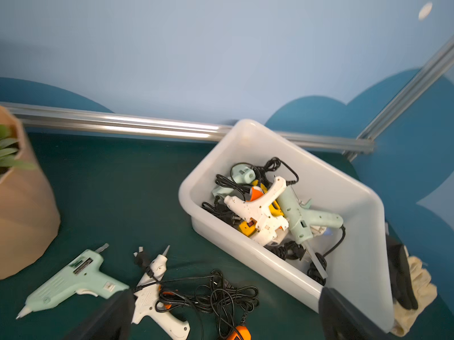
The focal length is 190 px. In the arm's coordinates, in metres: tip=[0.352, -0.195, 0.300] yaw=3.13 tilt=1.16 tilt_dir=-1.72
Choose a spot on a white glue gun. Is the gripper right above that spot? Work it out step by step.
White glue gun: at (253, 210)
Where the gripper would land: (179, 327)
Error right in the image ≈ 0.113 m
Error up in the image ≈ 0.175 m
Image right, in the arm's axes = (cos(yaw), sin(yaw)) = (cos(3.13), sin(3.13)) = (-1.000, 0.012)
Image up, in the arm's axes = (-sin(yaw), cos(yaw)) = (-0.012, -1.000)
Move = error right * image right + error up * image up = 0.113 * (-1.000, 0.012) + 0.175 * (-0.012, -1.000) = (-0.115, -0.174) m
Goal = tip + move = (0.352, -0.195) + (-0.115, -0.174) = (0.237, -0.369) m
Distance to move = sqrt((-0.115)^2 + (-0.174)^2) = 0.209 m
Lined up (within 0.02 m)? 0.209 >= 0.02, so no
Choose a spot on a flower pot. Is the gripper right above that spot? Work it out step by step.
Flower pot: at (9, 221)
Where the gripper would land: (179, 327)
Error right in the image ≈ -0.212 m
Error up in the image ≈ 0.084 m
Image right, in the arm's axes = (cos(yaw), sin(yaw)) = (cos(3.13), sin(3.13)) = (-1.000, 0.012)
Image up, in the arm's axes = (-sin(yaw), cos(yaw)) = (-0.012, -1.000)
Move = error right * image right + error up * image up = -0.212 * (-1.000, 0.012) + 0.084 * (-0.012, -1.000) = (0.211, -0.087) m
Goal = tip + move = (0.352, -0.195) + (0.211, -0.087) = (0.563, -0.282) m
Distance to move = sqrt(0.211^2 + (-0.087)^2) = 0.228 m
Lined up (within 0.02 m)? 0.228 >= 0.02, so no
